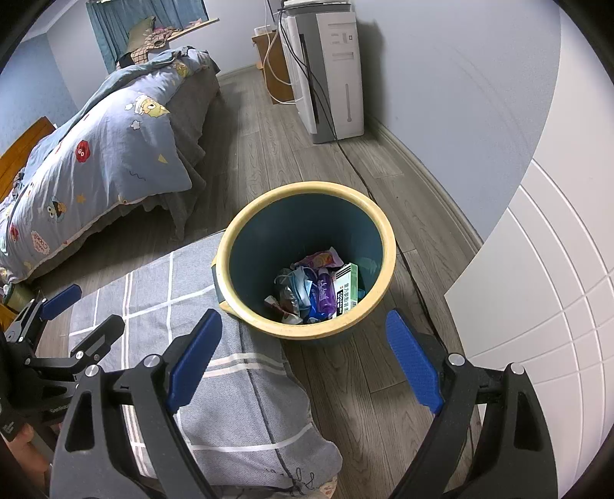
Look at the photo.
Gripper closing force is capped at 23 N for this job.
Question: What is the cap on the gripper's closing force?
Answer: 23 N

Question: Depth check: which is nearer the camera, pixel (355, 133) or pixel (499, 273)? Tell me briefly.
Answer: Pixel (499, 273) is closer to the camera.

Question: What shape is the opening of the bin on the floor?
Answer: The opening of the bin is round.

Question: Which is farther away in this picture, pixel (456, 154) or pixel (414, 178)? Tell me briefly.
Answer: Pixel (414, 178) sits farther back.

Question: Depth check: is the trash at (322, 284) in front of pixel (184, 80) from the camera's point of view?
Answer: Yes.

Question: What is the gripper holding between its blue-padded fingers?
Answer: Nothing

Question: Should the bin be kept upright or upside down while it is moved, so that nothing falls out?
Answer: Upright

